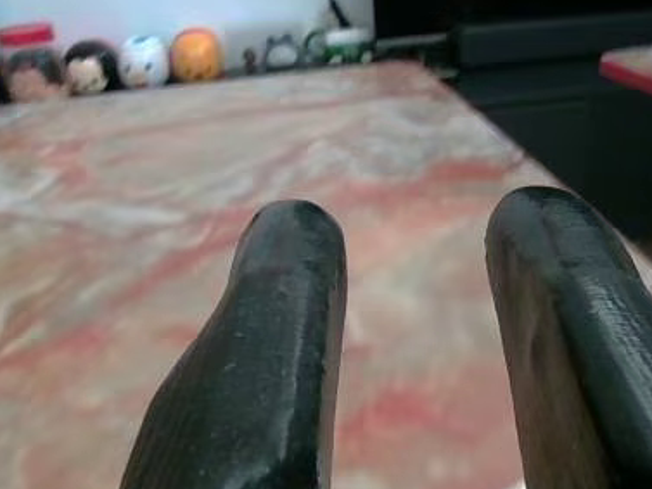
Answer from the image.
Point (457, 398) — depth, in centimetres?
30.6cm or so.
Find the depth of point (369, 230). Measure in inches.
About 17.9in from the camera.
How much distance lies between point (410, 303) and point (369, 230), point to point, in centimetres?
Looks like 9.2cm.
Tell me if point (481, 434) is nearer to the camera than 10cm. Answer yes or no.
No
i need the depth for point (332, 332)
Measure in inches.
2.8in, roughly.
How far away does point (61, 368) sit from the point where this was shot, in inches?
Around 13.9in.
